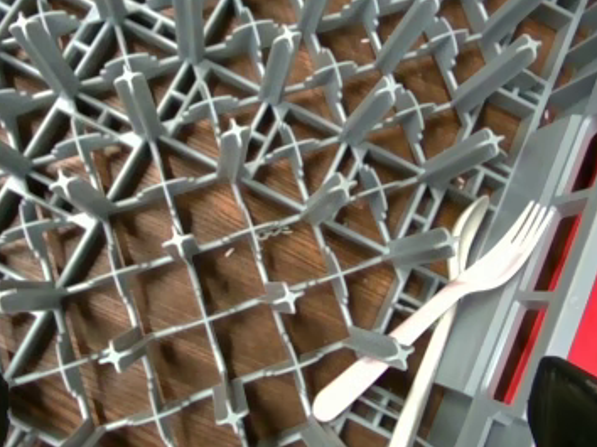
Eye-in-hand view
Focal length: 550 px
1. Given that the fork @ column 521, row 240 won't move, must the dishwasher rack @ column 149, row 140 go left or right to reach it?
right
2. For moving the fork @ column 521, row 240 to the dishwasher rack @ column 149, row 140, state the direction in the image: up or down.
up
